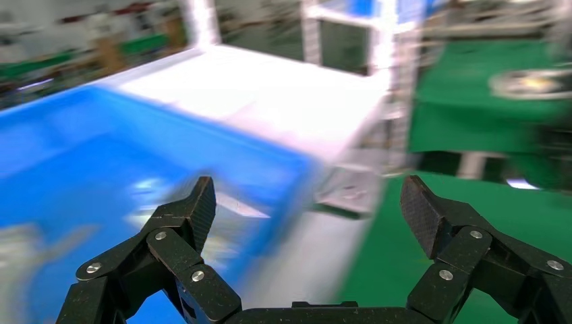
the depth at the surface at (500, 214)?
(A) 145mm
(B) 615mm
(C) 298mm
(B) 615mm
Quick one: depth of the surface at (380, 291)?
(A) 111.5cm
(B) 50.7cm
(B) 50.7cm
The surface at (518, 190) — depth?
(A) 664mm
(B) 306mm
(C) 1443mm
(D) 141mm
(A) 664mm
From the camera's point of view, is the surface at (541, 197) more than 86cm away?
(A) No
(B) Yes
(A) No
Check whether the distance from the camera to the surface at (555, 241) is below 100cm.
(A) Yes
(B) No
(A) Yes
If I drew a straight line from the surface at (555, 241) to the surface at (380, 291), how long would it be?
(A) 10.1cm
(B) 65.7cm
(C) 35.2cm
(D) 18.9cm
(C) 35.2cm
